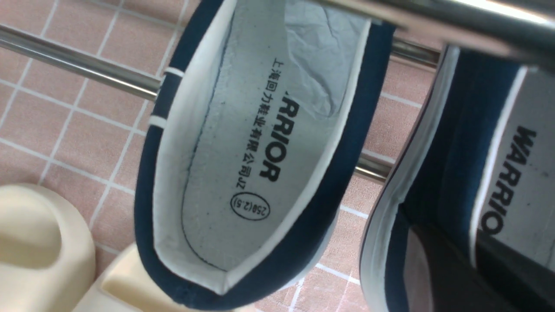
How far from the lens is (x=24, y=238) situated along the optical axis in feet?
0.831

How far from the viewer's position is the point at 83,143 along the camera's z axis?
0.916ft

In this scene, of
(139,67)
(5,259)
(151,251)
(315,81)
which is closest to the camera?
(151,251)

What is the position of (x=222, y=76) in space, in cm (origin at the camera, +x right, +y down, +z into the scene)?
(-2.1, -3.1, 14.8)

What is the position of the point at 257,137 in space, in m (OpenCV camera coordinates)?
(-0.007, -0.008, 0.145)

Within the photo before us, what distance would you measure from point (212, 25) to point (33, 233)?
20.6cm

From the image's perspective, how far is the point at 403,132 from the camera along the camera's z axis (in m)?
0.255

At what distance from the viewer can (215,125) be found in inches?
5.76

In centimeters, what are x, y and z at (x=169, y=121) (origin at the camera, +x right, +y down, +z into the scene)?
(-3.1, -1.1, 11.5)

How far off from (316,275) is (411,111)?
4.82 inches

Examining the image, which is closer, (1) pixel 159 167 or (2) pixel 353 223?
(1) pixel 159 167

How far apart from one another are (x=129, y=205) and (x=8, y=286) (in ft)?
0.264

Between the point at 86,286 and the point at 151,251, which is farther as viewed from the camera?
the point at 86,286

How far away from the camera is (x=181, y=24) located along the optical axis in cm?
28.7

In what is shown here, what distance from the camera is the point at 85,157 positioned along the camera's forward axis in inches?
10.91

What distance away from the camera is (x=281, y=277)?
11.0cm

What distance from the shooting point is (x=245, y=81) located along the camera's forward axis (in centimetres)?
14.7

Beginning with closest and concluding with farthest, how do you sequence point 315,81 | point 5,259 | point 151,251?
point 151,251 → point 315,81 → point 5,259

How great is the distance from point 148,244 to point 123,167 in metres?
0.184

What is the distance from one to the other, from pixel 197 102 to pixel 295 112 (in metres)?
0.035

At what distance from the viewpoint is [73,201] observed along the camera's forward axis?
10.71 inches

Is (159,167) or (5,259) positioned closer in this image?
(159,167)

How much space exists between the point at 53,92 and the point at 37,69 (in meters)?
0.023
